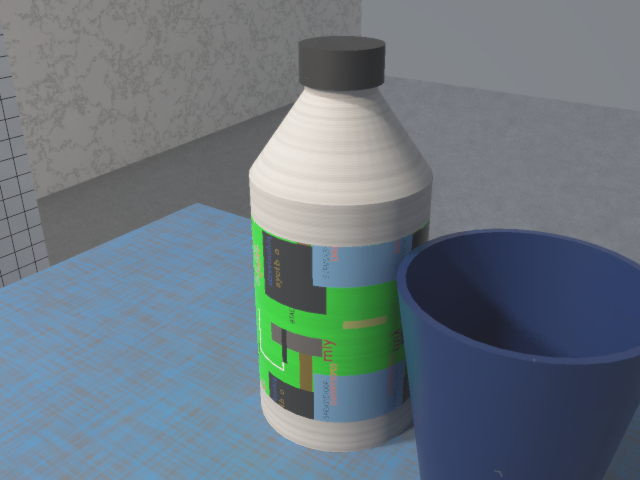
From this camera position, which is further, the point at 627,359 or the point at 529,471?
the point at 529,471

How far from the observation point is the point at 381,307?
0.241 meters

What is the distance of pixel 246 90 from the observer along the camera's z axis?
3988mm

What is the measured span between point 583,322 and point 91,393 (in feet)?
0.683

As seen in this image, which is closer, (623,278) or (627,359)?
(627,359)

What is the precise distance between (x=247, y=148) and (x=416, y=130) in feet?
3.238

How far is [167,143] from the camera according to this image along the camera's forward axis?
3.528 meters

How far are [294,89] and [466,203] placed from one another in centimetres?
192.7

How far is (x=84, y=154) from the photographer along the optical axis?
308.8 cm

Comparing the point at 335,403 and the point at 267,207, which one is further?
the point at 335,403

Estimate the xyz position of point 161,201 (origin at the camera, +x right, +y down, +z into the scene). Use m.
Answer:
(-0.682, -0.166, 2.898)

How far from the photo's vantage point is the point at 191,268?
1.330ft

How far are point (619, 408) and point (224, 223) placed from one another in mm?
318

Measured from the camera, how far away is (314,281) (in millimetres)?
234

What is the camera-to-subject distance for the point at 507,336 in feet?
0.857

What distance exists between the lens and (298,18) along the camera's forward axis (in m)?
4.269

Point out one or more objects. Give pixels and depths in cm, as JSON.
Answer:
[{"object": "bottle", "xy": [336, 252], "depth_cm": 22.8}]

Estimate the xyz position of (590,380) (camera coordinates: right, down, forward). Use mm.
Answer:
(72, 37, 180)
